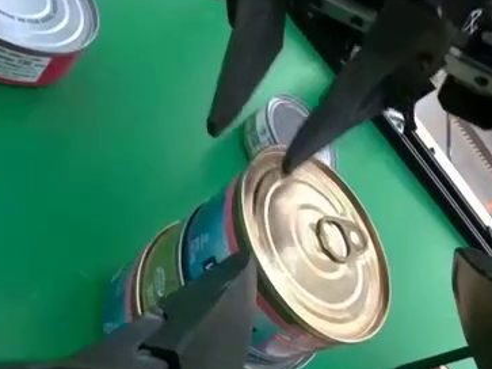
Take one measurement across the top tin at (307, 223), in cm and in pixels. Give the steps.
True span ≈ 8.1 cm
Endpoints: (277, 146), (354, 342)
Span in pixels = sqrt((354 - 277)^2 + (342 - 146)^2) = 211 px
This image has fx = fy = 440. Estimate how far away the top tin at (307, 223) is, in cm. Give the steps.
Distance = focal length * true span / span in pixels = 440 * 8.1 / 211 = 16.9 cm
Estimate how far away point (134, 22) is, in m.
0.336
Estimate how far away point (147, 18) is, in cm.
34.8
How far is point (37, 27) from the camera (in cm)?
23.1
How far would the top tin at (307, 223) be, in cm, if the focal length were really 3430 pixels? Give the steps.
Distance = focal length * true span / span in pixels = 3430 * 8.1 / 211 = 131.7 cm
